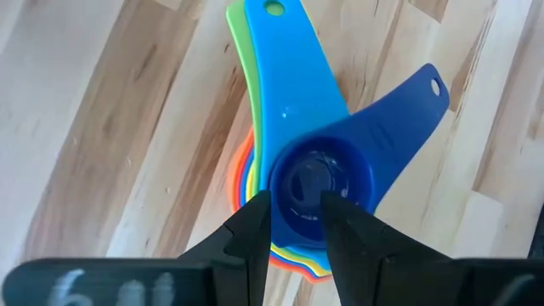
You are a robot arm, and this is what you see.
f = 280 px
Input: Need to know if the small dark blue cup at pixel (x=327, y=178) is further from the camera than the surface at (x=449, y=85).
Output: Nope
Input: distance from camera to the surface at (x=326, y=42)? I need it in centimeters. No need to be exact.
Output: Looks like 20 cm.
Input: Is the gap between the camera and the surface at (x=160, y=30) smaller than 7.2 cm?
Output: Nope
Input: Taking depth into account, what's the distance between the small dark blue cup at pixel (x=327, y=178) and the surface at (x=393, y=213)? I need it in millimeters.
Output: ~117 mm
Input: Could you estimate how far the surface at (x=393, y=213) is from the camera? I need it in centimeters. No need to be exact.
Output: Its depth is about 23 cm.
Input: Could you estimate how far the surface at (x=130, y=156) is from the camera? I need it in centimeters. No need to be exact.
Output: The depth is 17 cm.
